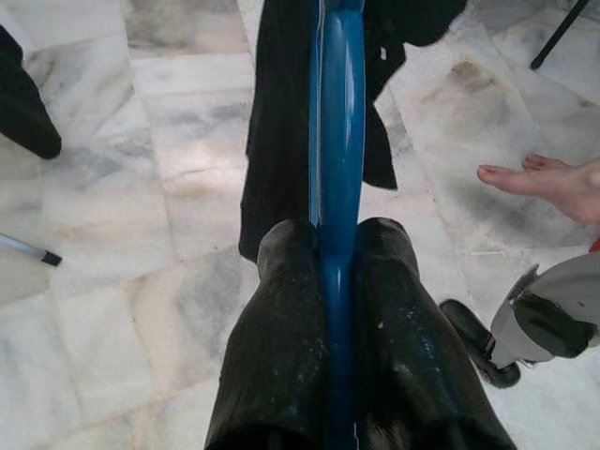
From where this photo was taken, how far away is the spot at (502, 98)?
895 millimeters
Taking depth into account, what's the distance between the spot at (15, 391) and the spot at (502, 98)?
1210 millimeters
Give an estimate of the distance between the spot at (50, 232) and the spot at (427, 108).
890 millimeters
